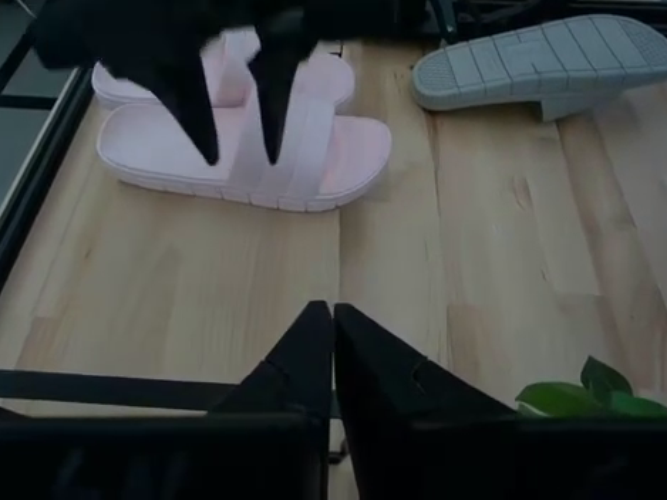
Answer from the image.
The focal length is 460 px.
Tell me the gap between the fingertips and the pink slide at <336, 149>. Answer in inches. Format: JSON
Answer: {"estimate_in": 11.9}
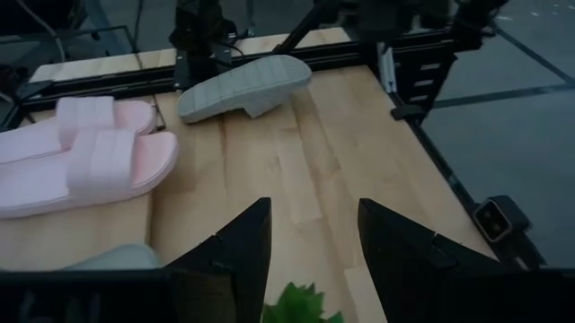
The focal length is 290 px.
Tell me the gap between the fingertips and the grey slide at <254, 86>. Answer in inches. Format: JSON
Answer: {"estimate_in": 17.2}
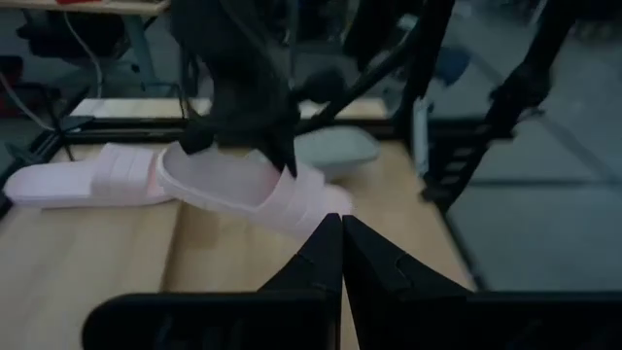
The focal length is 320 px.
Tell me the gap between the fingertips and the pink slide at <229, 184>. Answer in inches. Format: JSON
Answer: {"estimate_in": 10.8}
